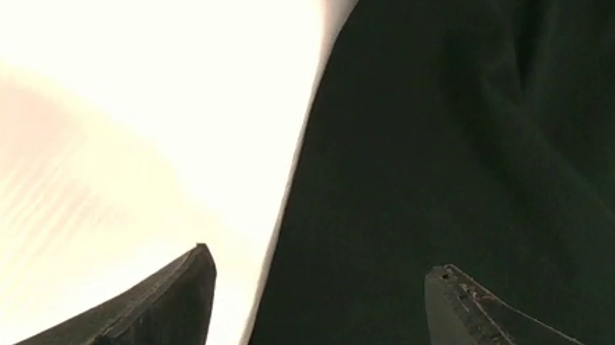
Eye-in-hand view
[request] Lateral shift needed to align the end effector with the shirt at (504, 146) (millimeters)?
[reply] 95mm right to line up with the shirt at (504, 146).
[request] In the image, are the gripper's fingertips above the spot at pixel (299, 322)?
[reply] Yes.
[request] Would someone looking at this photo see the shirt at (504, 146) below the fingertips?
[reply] No.
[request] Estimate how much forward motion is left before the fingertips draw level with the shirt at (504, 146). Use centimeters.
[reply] Approx. 13.4cm.
